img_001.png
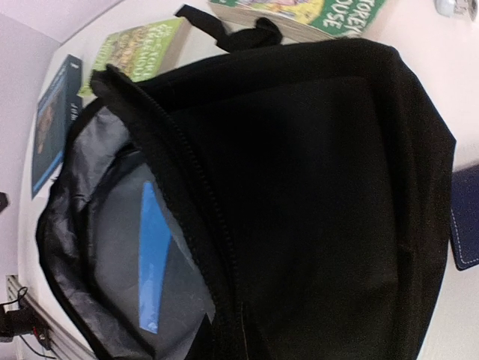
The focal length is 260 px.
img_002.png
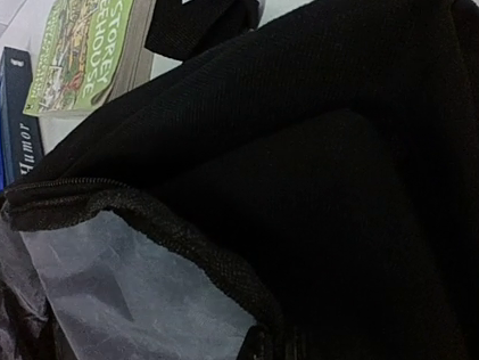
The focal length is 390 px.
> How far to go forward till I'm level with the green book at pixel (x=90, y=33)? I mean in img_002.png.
Depth-wise, along the approach, the green book at pixel (x=90, y=33) lies in front of the fingers by 9.0 inches.
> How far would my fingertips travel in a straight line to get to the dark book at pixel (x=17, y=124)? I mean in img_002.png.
From the fingertips, the distance to the dark book at pixel (x=17, y=124) comes to 16.1 inches.
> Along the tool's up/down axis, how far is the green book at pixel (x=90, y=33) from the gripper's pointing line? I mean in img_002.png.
The TCP, moving up or down in the tool frame to center on the green book at pixel (x=90, y=33), needs to go 1.6 inches up.
